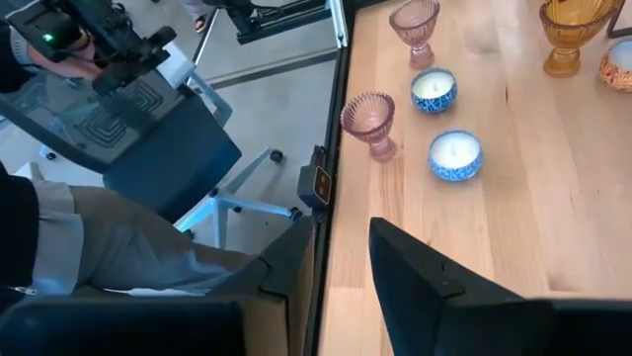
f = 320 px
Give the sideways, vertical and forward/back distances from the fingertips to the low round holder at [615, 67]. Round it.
13 inches right, 2 inches up and 11 inches forward from the fingertips.
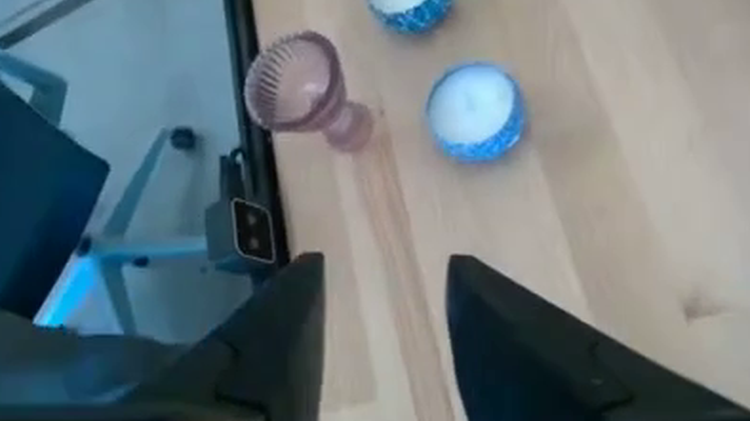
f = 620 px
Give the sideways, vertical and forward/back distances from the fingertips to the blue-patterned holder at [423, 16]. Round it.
2 inches right, 0 inches up and 14 inches forward from the fingertips.
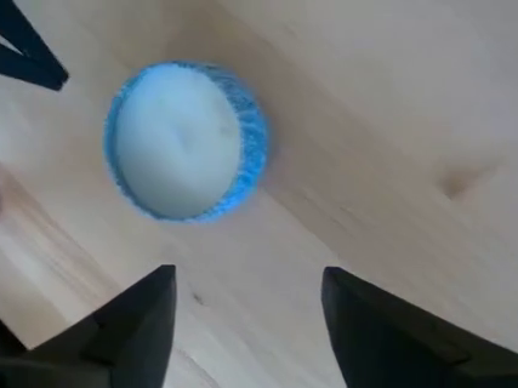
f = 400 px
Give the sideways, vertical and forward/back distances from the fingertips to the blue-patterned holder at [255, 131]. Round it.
0 inches right, 1 inch up and 2 inches forward from the fingertips.
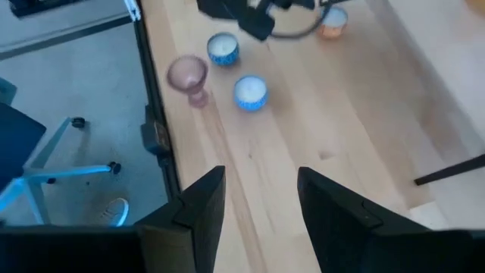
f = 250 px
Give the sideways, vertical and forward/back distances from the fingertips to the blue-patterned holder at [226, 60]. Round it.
2 inches left, 1 inch up and 16 inches forward from the fingertips.
